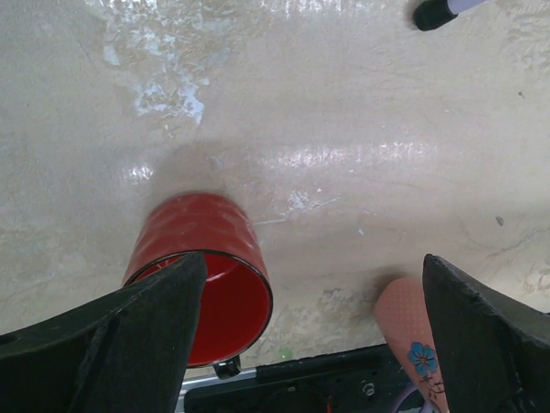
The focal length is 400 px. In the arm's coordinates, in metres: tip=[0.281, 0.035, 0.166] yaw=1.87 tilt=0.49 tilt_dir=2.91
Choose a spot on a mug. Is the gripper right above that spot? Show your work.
Mug: at (198, 223)
Where the gripper would land: (265, 142)
Offset right in the image ≈ -0.049 m
Offset up in the image ≈ -0.032 m
Image right, in the arm's axes = (cos(yaw), sin(yaw)) = (cos(1.87), sin(1.87)) = (-0.295, 0.956)
Image up, in the arm's axes = (-sin(yaw), cos(yaw)) = (-0.956, -0.295)
Move = offset right × image right + offset up × image up = -0.049 × (-0.295, 0.956) + (-0.032) × (-0.956, -0.295) = (0.045, -0.037) m
Goal = tip + move = (0.281, 0.035) + (0.045, -0.037) = (0.326, -0.002) m
Distance to move = √(0.045² + (-0.037)²) = 0.058 m
Lined up (within 0.02 m)? 0.058 ≥ 0.02, so no
